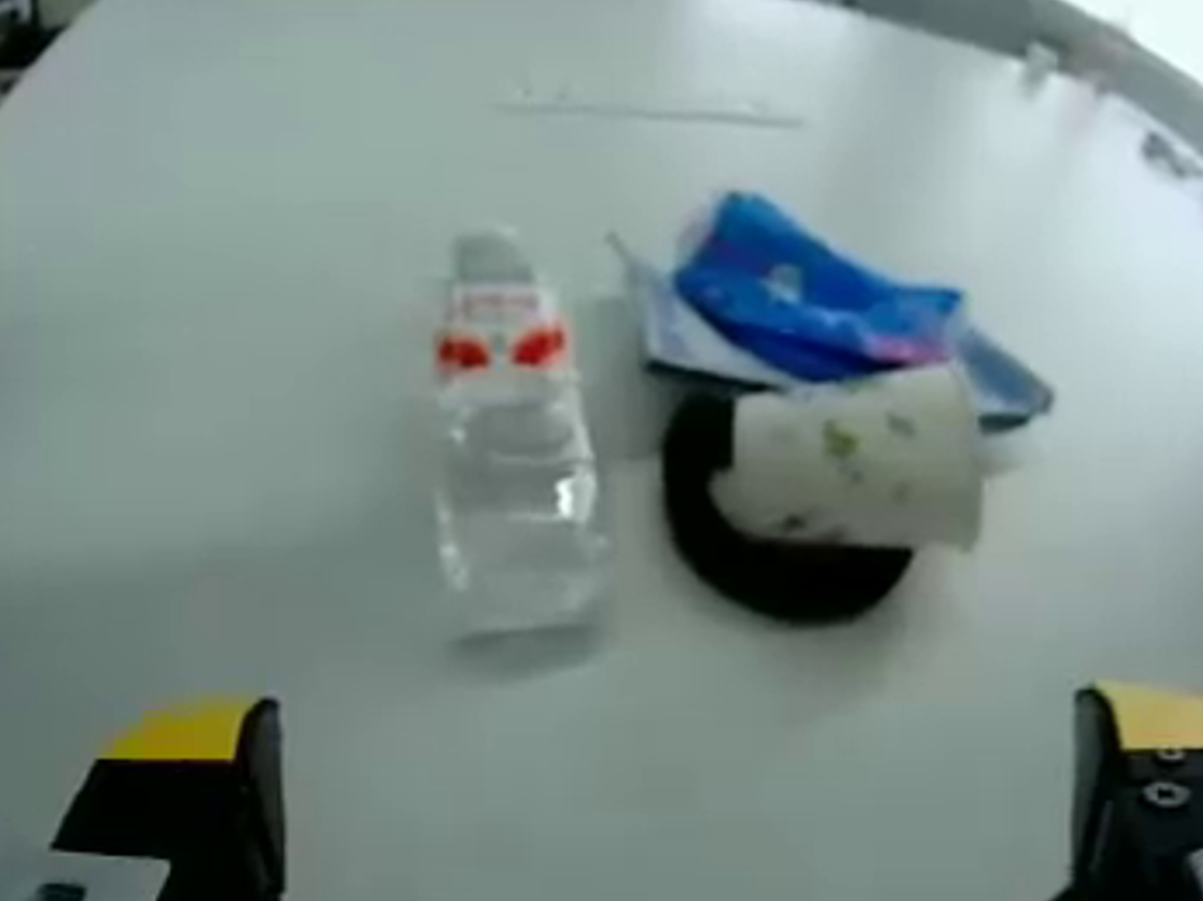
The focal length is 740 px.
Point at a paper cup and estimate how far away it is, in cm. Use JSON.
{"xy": [875, 466], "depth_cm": 22.8}
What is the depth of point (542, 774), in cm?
19.4
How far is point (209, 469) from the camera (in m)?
0.238
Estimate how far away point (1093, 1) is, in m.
2.126
